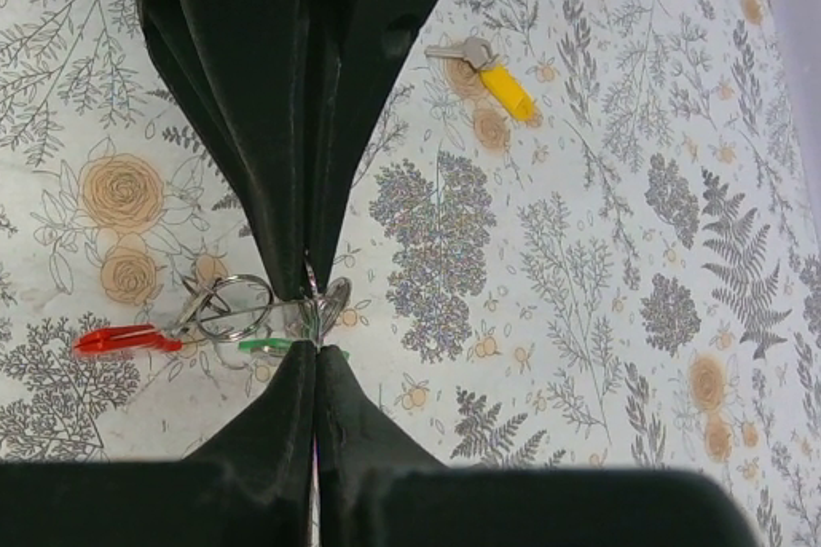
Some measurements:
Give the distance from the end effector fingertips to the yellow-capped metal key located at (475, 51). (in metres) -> 0.324 meters
